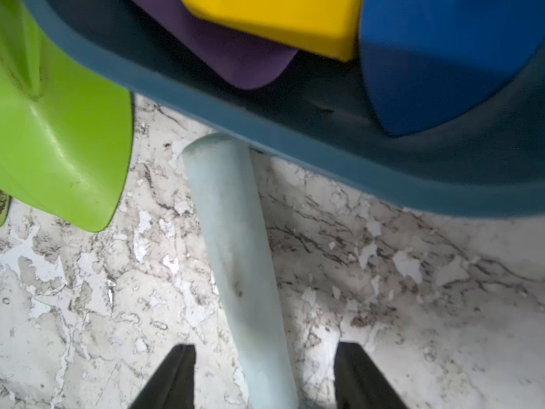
Input: I'd like to know the vertical offset, gripper frame, from my fingers' line to the matte pale blue shovel at (240, 291). (in cm)
Output: 0.4 up
Input: Could you tell me how far to the left or right the matte pale blue shovel at (240, 291) is from the fingers? (in cm)
Output: 0.6 left
Input: Along the approach vector, what's the offset from the TCP to the matte pale blue shovel at (240, 291)? (in cm) Leave out the unit.
Output: 2.4
